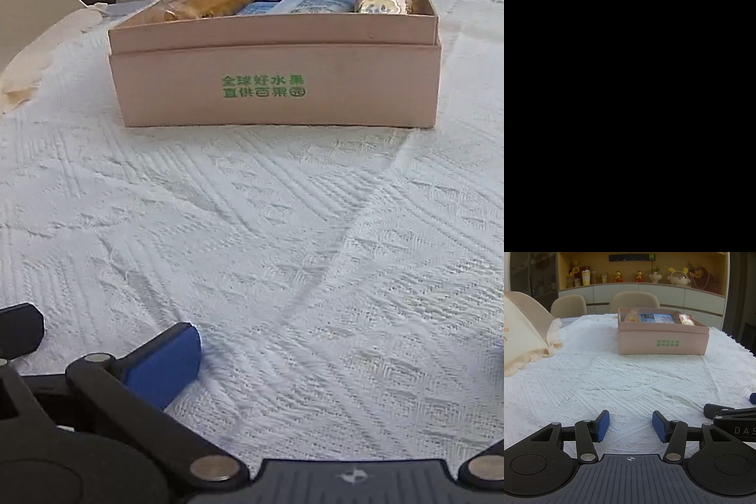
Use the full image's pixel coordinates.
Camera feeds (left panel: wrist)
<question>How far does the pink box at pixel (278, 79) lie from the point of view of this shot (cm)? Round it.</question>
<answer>It's 25 cm away.</answer>
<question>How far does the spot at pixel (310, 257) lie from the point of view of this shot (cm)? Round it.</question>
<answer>It's 19 cm away.</answer>
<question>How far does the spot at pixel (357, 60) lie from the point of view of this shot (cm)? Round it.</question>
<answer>It's 23 cm away.</answer>
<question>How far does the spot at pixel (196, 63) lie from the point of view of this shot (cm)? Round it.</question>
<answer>It's 26 cm away.</answer>
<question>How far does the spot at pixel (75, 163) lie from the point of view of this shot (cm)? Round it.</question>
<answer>It's 28 cm away.</answer>
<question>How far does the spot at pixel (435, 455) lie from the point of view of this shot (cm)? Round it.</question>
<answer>It's 12 cm away.</answer>
